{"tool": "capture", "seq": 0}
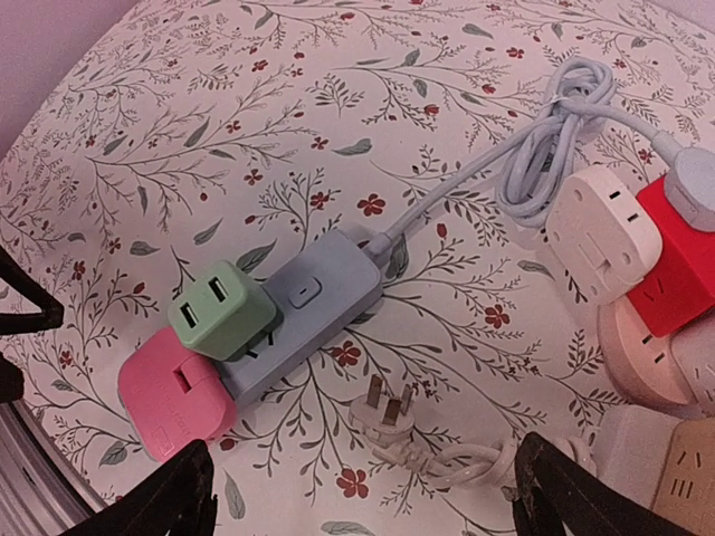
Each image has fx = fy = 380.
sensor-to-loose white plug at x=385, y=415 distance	172 mm.
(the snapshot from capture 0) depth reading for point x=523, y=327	202 mm.
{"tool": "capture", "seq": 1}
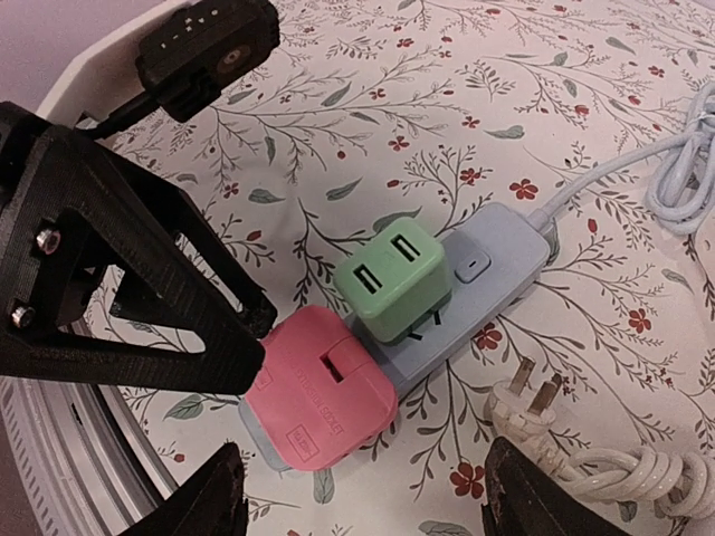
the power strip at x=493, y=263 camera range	174 mm.
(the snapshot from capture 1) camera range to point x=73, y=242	79 mm.
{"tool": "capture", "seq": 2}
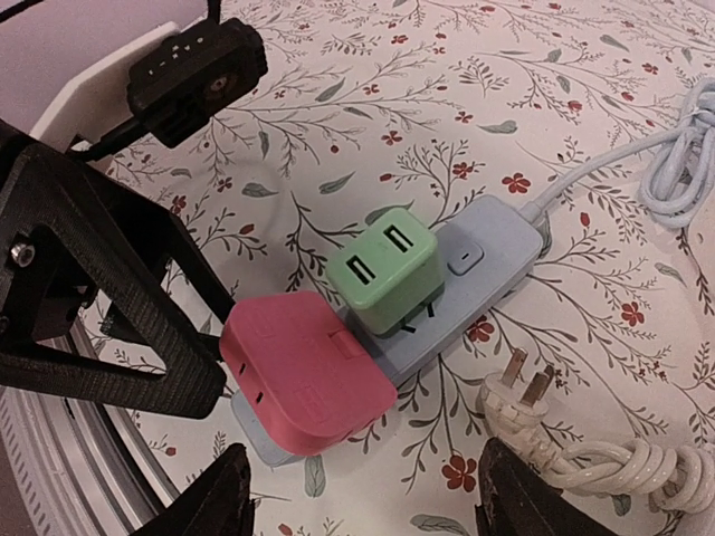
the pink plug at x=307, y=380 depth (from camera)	130 mm.
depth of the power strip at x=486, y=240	178 mm.
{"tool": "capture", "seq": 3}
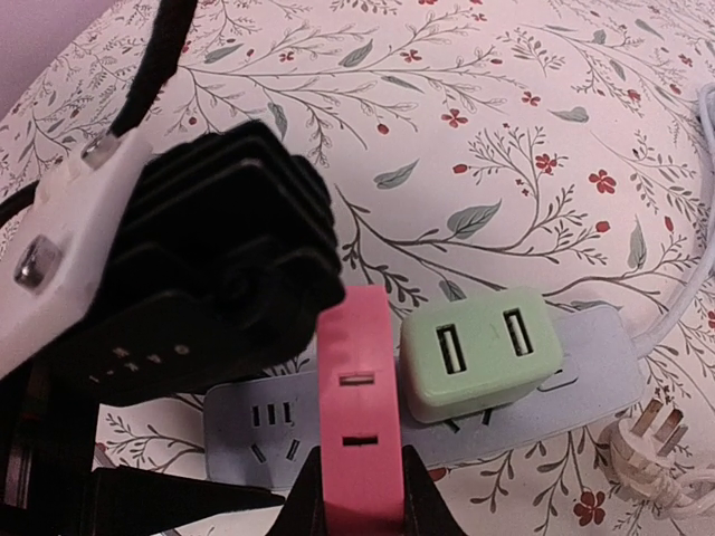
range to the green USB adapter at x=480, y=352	94 mm.
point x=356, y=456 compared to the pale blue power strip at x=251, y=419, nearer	Point x=356, y=456.
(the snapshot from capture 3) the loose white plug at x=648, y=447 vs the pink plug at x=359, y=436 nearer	The pink plug.
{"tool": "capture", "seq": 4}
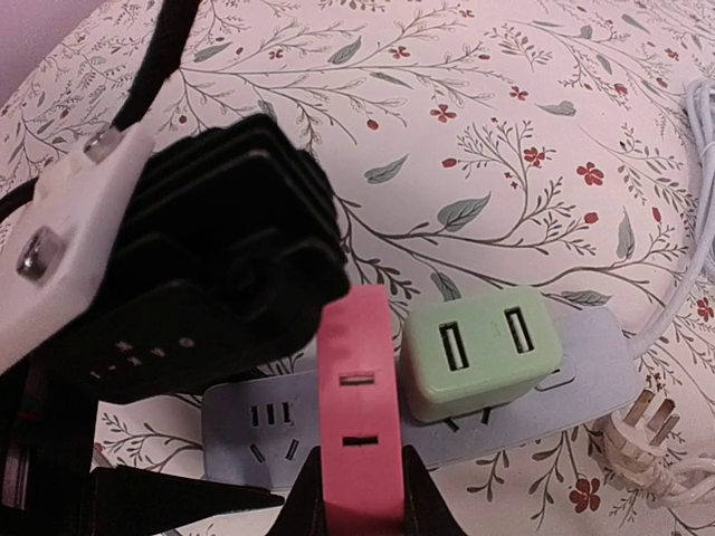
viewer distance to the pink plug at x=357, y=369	77 mm.
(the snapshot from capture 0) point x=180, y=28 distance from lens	389 mm.
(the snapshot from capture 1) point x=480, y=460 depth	161 mm.
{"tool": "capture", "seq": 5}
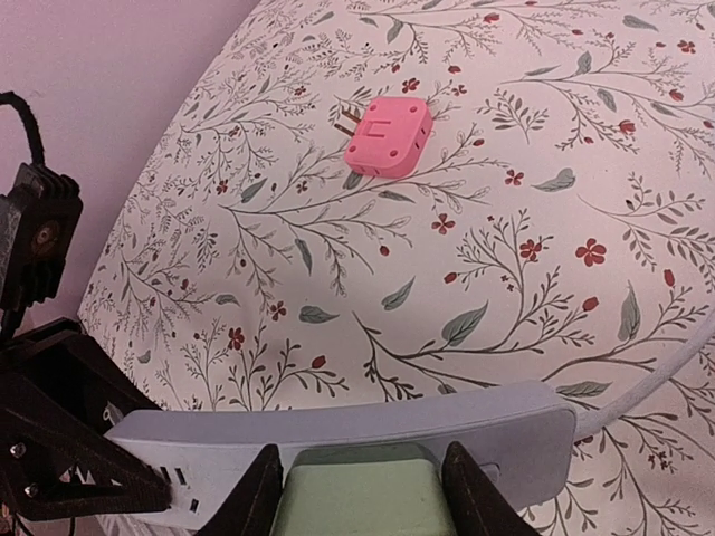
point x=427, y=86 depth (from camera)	281 mm.
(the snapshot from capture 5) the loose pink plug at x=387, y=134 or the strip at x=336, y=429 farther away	The loose pink plug.
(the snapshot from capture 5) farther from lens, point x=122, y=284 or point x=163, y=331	Point x=122, y=284.
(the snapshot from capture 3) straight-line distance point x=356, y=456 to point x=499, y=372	43 mm.
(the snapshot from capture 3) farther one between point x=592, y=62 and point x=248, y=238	Point x=592, y=62.
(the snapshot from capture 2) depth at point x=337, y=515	163 mm.
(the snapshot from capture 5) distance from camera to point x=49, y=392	127 mm.
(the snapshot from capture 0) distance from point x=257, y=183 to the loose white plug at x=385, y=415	184 mm.
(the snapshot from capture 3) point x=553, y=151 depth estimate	190 mm.
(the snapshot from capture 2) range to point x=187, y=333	88 mm.
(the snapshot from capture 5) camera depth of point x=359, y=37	350 mm.
